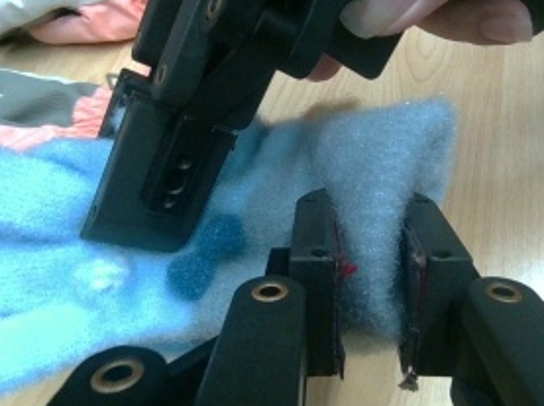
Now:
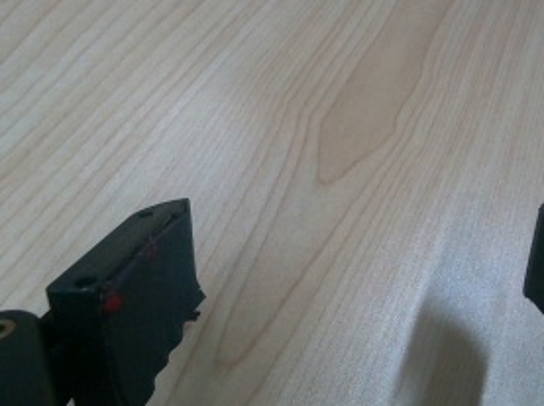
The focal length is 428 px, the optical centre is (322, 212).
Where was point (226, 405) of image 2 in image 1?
out of view
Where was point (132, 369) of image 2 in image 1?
on the gripper
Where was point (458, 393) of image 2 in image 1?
out of view
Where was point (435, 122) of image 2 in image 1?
hidden
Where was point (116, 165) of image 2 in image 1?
out of view
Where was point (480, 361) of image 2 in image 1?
out of view
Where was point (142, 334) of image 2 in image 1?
on the gripper
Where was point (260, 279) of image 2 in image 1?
out of view
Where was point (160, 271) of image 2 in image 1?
on the gripper
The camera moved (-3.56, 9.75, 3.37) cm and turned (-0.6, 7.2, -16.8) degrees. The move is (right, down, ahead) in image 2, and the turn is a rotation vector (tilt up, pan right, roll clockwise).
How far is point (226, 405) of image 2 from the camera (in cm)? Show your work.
In image 1: out of view, so can't triangulate
Estimated depth ≈ 9.6 cm
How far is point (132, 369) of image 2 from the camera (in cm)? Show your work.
In image 1: it moves with the camera, so can't triangulate
Estimated depth ≈ 6.6 cm
